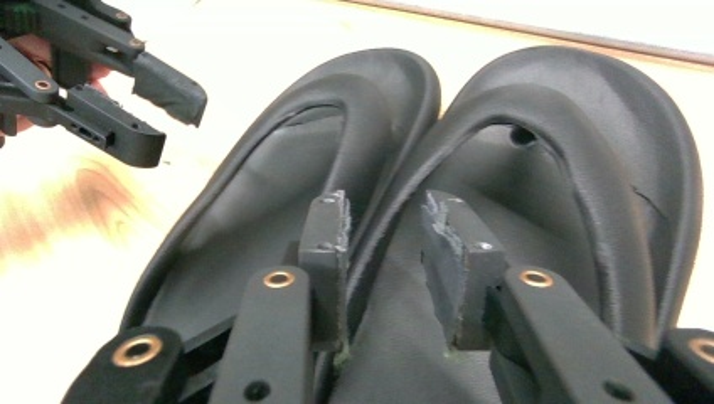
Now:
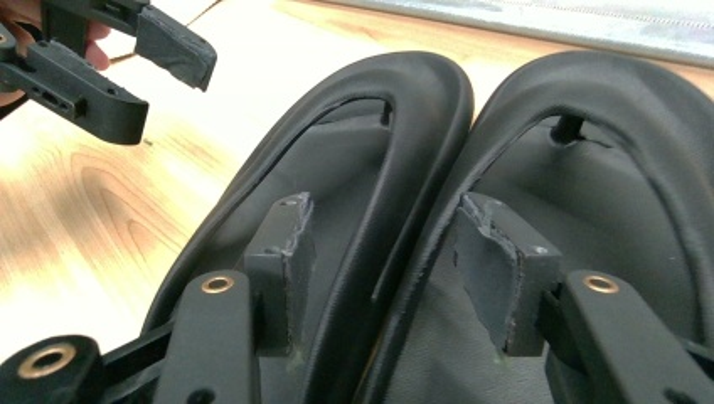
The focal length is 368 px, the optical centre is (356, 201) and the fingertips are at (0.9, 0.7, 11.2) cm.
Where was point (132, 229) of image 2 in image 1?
[120, 228]
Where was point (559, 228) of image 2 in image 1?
[507, 225]
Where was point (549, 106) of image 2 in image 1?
[489, 116]
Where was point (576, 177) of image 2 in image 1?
[529, 177]
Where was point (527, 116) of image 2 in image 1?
[468, 125]
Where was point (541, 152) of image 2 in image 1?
[500, 152]
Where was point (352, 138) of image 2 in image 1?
[321, 140]
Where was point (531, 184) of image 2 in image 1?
[486, 183]
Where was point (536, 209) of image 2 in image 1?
[489, 207]
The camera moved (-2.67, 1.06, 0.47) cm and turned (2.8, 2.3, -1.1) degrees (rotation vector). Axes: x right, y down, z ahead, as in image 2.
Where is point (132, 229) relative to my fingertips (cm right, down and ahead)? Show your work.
In image 1: (120, 228)
Lens distortion: small
With the camera's turn undone = (120, 228) rotated by (-2.8, -2.3, 1.1) degrees = (97, 242)
Shift in x = 97 − 132 = -35 px
Pixels from centre = 97 − 356 = -259 px
Depth = (focal length × move right − pixels from centre × move ahead) ÷ shift = (368 × (-2.67) − (-259) × 0.47) ÷ (-35) = (-982.56 − (-121.73)) ÷ (-35) = -860.83 ÷ (-35) = 24.6 cm
Right of the camera = (x − centre x) × depth ÷ focal length = (132 − 356) × 24.6 ÷ 368 = -15.0 cm
Down from the camera = (y − centre y) × depth ÷ focal length = (229 − 201) × 24.6 ÷ 368 = 1.9 cm
Offset = (right, down, depth) − fingertips = (-15.0, 1.9, 24.6) − (0.9, 0.7, 11.2) = (-15.9, 1.2, 13.4) cm
Between the fingers? no
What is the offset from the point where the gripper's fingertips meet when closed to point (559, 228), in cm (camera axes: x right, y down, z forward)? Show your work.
In image 1: (507, 225)
Lens distortion: small
With the camera's turn undone = (507, 225) rotated by (-2.8, -2.3, 1.1) degrees = (490, 245)
Shift in x = 490 − 559 = -69 px
Pixels from centre = 490 − 356 = 134 px
Depth = (focal length × move right − pixels from centre × move ahead) ÷ shift = (368 × (-2.67) − 134 × 0.47) ÷ (-69) = (-982.56 − 62.98) ÷ (-69) = -1045.54 ÷ (-69) = 15.2 cm
Right of the camera = (x − centre x) × depth ÷ focal length = (559 − 356) × 15.2 ÷ 368 = 8.4 cm
Down from the camera = (y − centre y) × depth ÷ focal length = (228 − 201) × 15.2 ÷ 368 = 1.1 cm
Offset = (right, down, depth) − fingertips = (8.4, 1.1, 15.2) − (0.9, 0.7, 11.2) = (7.5, 0.4, 4.0) cm
Between the fingers? no
